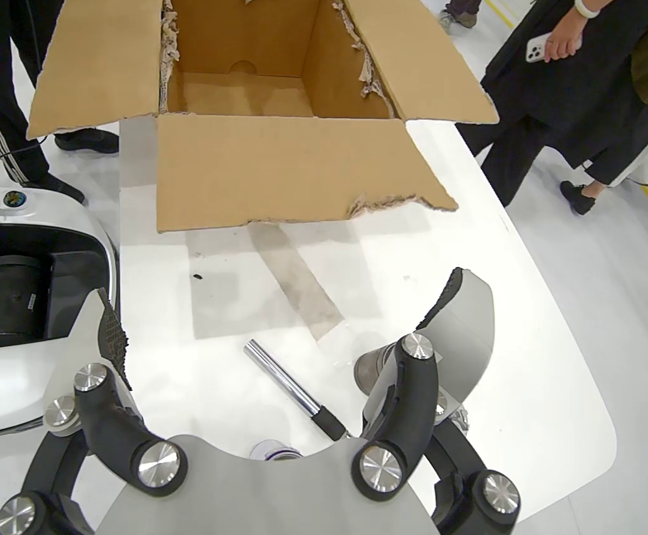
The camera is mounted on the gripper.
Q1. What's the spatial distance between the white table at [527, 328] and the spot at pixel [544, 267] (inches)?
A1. 52.3 in.

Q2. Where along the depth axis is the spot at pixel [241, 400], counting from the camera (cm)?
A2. 30.9 cm.

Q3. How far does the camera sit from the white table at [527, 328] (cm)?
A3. 45.3 cm.

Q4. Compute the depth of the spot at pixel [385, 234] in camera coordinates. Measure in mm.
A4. 450 mm.

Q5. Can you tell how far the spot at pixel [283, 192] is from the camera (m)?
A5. 0.228 m.

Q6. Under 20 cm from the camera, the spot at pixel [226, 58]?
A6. No.

